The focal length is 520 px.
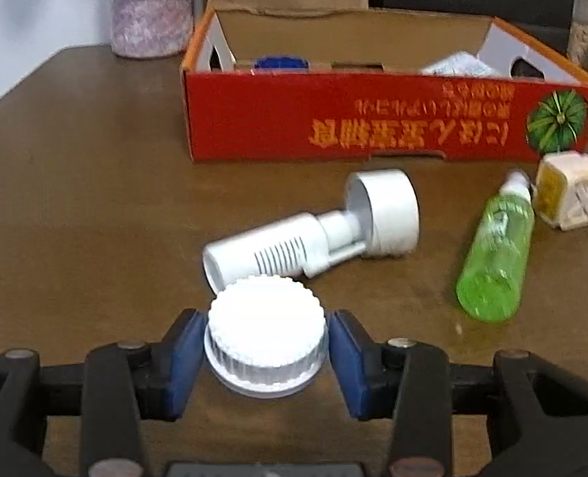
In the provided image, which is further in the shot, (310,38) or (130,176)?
(310,38)

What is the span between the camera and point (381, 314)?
25.3 centimetres

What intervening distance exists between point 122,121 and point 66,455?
0.330m

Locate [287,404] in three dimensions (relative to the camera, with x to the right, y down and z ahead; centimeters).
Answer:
(-0.2, 7.0, 20.9)

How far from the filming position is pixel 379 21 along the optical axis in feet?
1.741

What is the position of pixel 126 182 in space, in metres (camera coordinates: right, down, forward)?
(-0.119, -0.039, 0.351)

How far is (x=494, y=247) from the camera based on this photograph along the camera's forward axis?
247mm

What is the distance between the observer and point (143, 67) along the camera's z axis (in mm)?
567

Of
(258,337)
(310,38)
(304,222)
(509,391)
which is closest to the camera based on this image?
(509,391)

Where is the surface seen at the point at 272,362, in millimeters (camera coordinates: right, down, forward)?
(-6, 35, 142)

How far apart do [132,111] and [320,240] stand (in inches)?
10.97

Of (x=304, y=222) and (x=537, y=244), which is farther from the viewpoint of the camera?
(x=537, y=244)

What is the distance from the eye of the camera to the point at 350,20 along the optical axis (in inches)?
20.81

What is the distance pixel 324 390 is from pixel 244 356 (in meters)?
0.083

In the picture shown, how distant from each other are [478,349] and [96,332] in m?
0.184

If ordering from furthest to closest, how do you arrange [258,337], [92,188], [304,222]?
[92,188] > [304,222] > [258,337]

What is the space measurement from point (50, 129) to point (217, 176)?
18.5 centimetres

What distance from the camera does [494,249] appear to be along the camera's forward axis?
0.246 metres

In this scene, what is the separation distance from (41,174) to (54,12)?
1.437 feet

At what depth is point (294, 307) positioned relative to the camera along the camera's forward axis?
0.158 metres

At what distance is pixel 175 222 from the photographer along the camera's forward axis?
313 mm

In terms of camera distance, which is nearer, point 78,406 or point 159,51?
point 78,406

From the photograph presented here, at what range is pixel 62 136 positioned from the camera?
1.359ft
